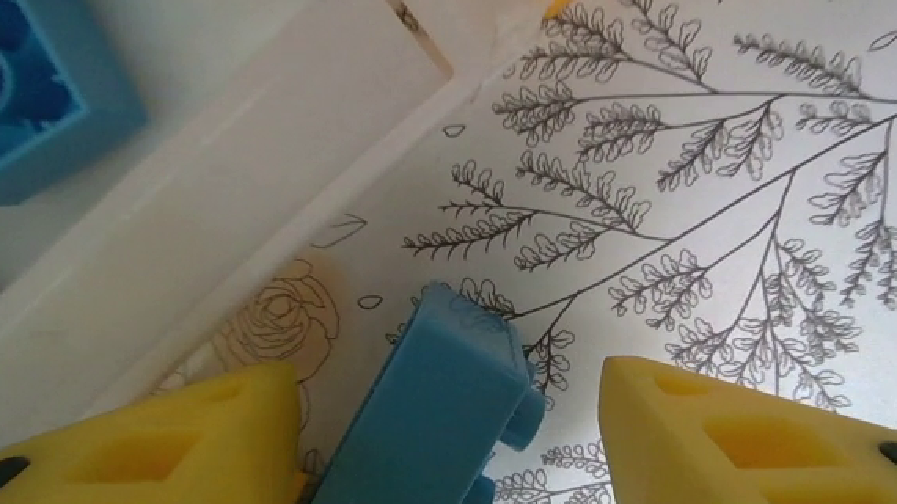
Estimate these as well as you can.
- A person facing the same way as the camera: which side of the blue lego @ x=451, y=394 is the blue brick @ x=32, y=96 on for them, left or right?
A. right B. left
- B.
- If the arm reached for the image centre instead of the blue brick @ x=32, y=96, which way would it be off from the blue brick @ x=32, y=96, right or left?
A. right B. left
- A.
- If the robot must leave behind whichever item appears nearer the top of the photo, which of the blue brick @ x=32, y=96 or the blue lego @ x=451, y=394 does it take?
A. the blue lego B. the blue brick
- A.
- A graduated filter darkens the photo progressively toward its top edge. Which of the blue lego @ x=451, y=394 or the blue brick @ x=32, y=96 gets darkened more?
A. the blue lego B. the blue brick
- B.
